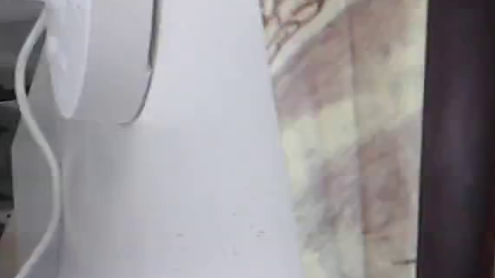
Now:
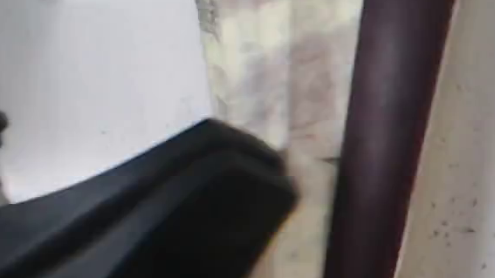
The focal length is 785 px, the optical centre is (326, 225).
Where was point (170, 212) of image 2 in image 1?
moved
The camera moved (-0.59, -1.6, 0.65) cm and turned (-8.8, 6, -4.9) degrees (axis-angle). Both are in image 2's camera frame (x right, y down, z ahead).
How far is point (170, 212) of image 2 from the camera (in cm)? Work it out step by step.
Same point in image 1: it moved, so can't triangulate
Estimated depth ≈ 11.5 cm
